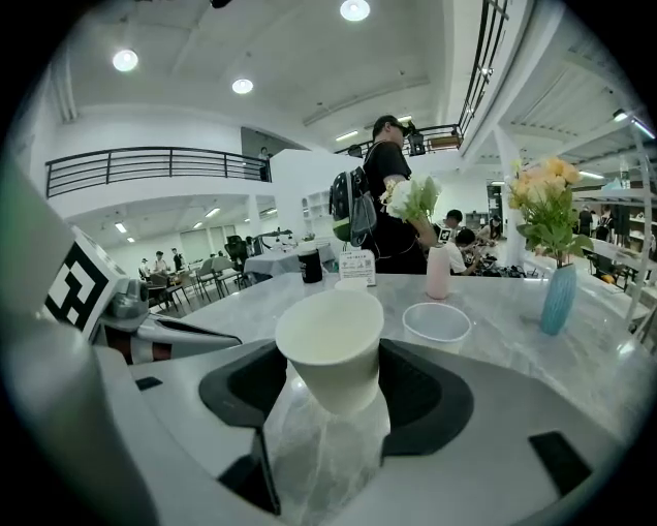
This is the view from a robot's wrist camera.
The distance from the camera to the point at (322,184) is 3.60 meters.
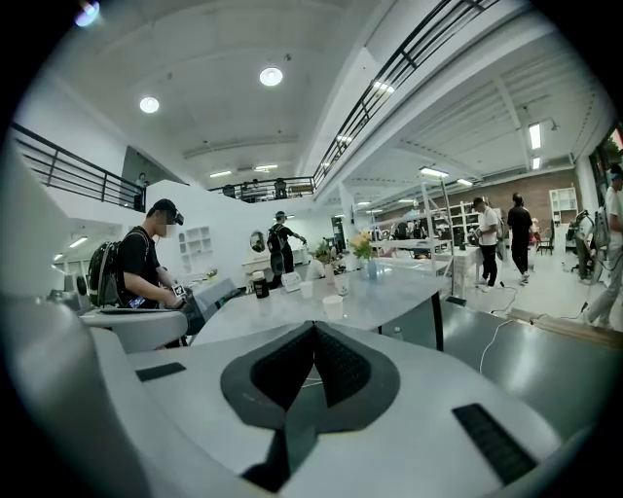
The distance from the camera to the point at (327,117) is 3.52 meters.
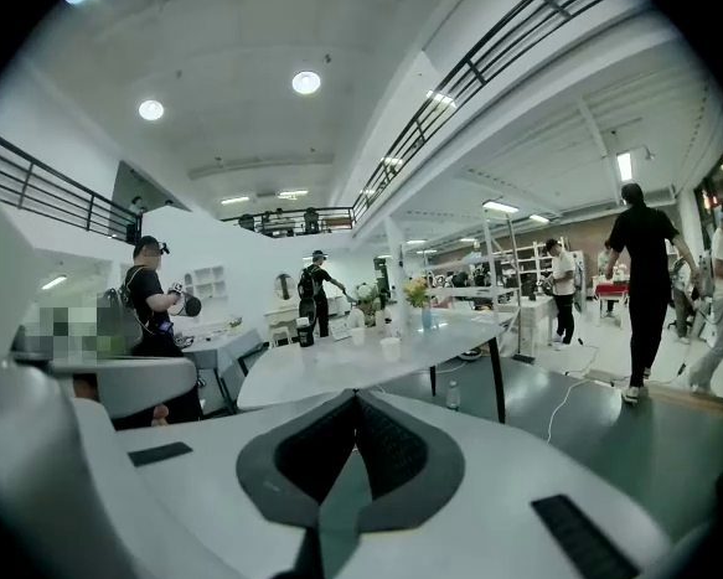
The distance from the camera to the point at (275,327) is 3.57 meters.
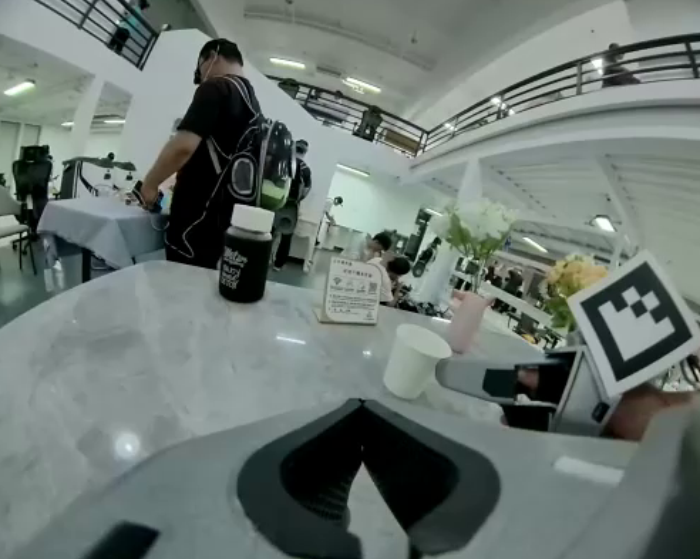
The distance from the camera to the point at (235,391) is 0.18 meters.
